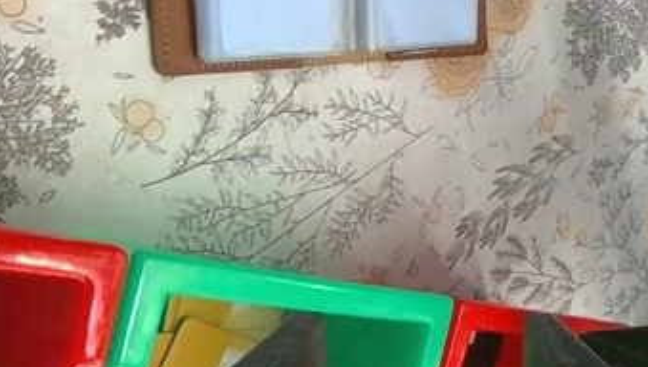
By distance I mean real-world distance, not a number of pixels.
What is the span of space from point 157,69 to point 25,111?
0.04 m

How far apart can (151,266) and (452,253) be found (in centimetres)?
20.6

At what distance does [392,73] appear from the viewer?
35.8 centimetres

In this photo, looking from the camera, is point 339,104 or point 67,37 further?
point 339,104

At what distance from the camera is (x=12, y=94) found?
273 mm

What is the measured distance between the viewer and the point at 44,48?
276 millimetres

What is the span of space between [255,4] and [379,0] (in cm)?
5.7

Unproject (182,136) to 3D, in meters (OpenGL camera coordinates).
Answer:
(-0.049, 0.016, -0.307)

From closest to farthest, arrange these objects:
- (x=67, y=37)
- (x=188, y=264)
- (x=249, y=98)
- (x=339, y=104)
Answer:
(x=188, y=264) → (x=67, y=37) → (x=249, y=98) → (x=339, y=104)

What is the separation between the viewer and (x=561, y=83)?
423 millimetres

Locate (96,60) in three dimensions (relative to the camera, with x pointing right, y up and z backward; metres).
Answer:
(-0.074, 0.040, -0.286)

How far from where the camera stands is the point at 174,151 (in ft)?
1.00

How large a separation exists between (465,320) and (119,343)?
12.7 centimetres

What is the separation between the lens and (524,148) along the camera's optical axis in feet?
1.36

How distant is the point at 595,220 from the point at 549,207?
0.04 m

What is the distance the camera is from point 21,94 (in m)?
0.27

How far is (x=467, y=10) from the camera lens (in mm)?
362

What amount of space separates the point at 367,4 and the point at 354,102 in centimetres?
4.1

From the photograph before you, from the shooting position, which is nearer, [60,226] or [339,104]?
[60,226]

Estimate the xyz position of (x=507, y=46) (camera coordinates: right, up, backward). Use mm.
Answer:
(90, 67, -397)

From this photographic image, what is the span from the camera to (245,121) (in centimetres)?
32.1

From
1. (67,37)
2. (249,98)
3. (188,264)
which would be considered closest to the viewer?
(188,264)

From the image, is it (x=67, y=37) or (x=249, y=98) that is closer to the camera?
(x=67, y=37)
